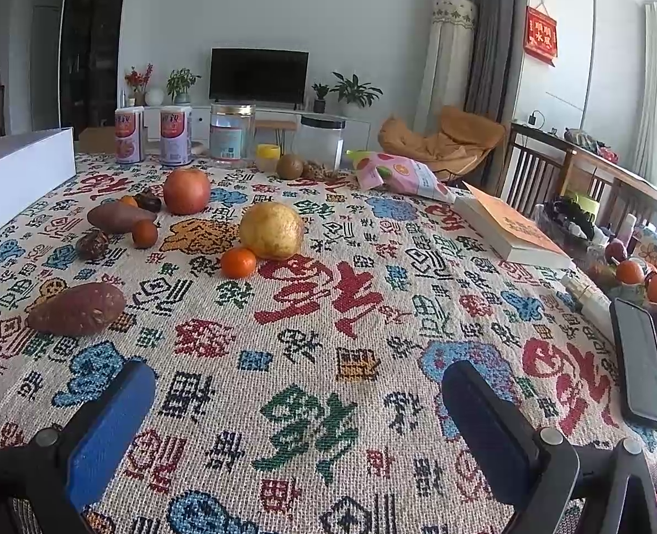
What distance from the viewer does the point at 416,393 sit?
0.23 meters

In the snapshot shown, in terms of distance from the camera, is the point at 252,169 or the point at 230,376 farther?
the point at 252,169

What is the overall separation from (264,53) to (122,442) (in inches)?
124.40

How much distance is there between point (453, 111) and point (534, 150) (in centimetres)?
71.1

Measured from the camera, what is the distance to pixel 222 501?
5.56 inches

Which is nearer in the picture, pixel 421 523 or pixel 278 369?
pixel 421 523

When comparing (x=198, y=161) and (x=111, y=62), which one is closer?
(x=198, y=161)

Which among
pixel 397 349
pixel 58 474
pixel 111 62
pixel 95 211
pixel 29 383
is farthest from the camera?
pixel 111 62

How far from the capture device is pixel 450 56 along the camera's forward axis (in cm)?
229.8

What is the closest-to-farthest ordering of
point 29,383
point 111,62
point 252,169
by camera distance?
1. point 29,383
2. point 252,169
3. point 111,62

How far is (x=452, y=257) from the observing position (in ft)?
1.39

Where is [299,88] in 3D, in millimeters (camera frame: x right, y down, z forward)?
(-230, -1579, 2708)

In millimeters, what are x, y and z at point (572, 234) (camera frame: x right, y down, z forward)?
(615, -78, 692)

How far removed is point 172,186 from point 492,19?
2867 millimetres

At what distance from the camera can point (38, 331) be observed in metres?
0.19

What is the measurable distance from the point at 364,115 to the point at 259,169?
2551 mm

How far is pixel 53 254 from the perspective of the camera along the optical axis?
298 millimetres

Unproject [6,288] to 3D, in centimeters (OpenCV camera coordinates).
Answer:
(-32.8, 2.3, 23.1)

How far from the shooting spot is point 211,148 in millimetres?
612

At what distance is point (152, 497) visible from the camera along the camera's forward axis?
13.1cm

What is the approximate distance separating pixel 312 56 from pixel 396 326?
9.797 feet

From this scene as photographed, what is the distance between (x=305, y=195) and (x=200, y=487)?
46.6 centimetres

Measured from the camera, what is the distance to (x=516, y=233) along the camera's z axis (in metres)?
0.46
